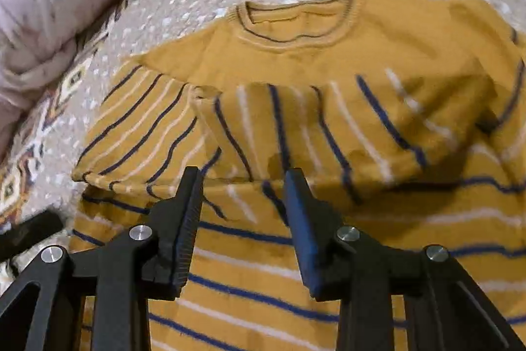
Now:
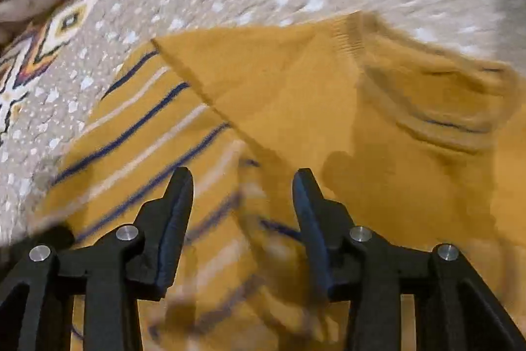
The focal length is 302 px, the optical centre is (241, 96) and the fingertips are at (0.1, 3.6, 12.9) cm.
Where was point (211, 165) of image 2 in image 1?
[183, 108]
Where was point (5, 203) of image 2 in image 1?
[45, 196]
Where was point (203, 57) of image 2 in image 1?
[159, 61]
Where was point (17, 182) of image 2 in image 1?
[53, 178]
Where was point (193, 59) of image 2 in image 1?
[155, 63]
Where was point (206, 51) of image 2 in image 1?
[160, 57]
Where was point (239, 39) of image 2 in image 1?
[176, 45]
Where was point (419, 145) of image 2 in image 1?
[282, 55]
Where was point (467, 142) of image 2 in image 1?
[316, 42]
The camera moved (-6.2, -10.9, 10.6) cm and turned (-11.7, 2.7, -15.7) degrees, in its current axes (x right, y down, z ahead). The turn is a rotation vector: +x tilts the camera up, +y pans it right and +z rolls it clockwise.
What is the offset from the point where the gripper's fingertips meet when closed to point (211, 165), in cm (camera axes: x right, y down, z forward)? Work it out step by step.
Same point in image 1: (183, 108)
Lens distortion: small
Corrected for the turn = (183, 108) rotated by (11.7, -2.7, 15.7) degrees = (174, 28)
Disparity in y = 28 - 165 = -137 px
Pixels from centre = 28 - 96 = -68 px
Depth = (focal length * move down - pixels from centre * move ahead) / disparity = (302 * (-10.9) - (-68) * 10.6) / (-137) = (-3291.8 - (-720.8)) / (-137) = -2571 / (-137) = 18.8 cm
Right of the camera = (x - centre x) * depth / focal length = (211 - 241) * 18.8 / 302 = -1.9 cm
Down from the camera = (y - centre y) * depth / focal length = (165 - 96) * 18.8 / 302 = 4.3 cm
From the fingertips = (right, down, depth) - fingertips = (-1.9, 4.3, 18.8) - (0.1, 3.6, 12.9) = (-2.0, 0.7, 5.9) cm
Between the fingers? no
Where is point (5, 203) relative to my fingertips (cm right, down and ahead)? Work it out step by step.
Same point in image 1: (45, 196)
Lens distortion: too large to triangulate
Depth by eye ~ 20.6 cm
Right of the camera ~ -22.2 cm
Down from the camera ~ 10.1 cm
From the fingertips = (right, down, depth) - fingertips = (-22.2, 10.1, 20.6) - (0.1, 3.6, 12.9) = (-22.3, 6.5, 7.7) cm
Between the fingers? no
